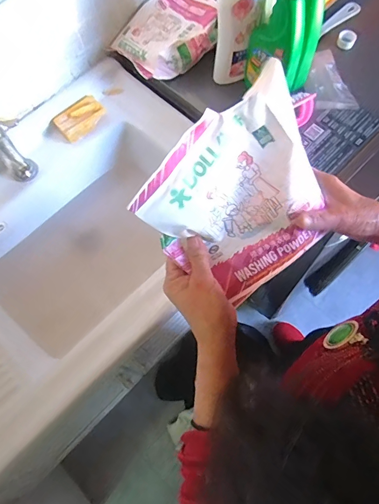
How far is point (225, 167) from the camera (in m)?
0.38
